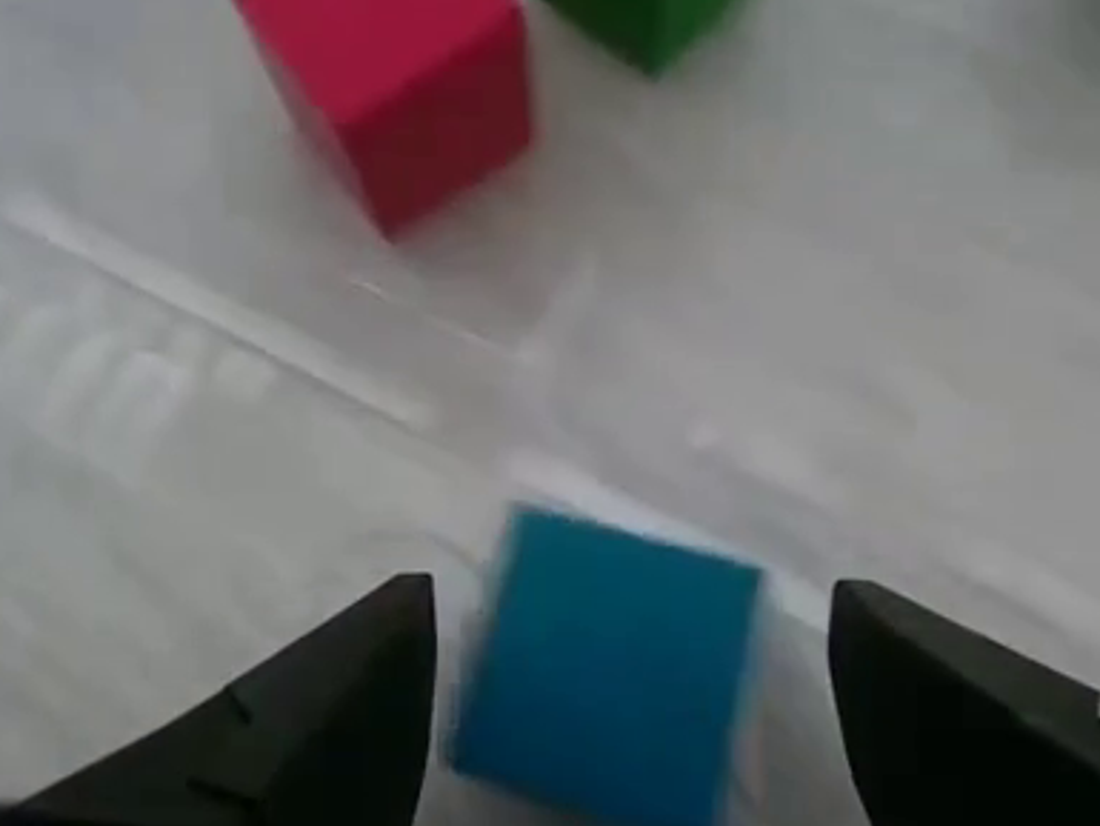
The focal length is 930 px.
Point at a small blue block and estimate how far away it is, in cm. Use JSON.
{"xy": [607, 670], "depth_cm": 10.3}
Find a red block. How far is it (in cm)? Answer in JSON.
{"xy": [387, 75], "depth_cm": 12.7}
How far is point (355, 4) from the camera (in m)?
0.130
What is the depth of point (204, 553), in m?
0.143
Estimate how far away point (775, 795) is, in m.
0.128
